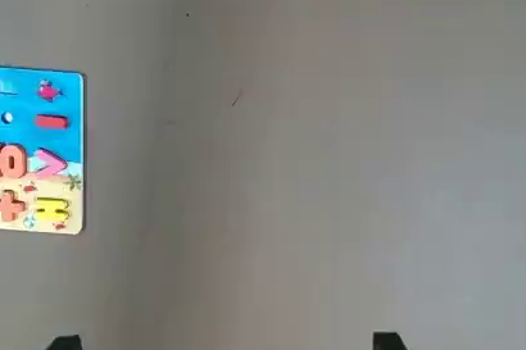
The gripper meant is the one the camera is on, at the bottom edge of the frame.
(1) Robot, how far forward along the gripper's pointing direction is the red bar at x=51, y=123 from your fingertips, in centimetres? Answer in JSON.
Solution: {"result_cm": 38.3}
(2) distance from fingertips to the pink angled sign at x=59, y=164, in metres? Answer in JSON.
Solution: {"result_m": 0.441}
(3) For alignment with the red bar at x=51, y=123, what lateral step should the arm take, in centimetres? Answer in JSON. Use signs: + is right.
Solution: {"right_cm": -21.6}
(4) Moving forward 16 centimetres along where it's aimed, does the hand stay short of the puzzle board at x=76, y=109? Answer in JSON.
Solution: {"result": true}
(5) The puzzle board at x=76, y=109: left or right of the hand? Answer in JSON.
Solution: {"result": "left"}
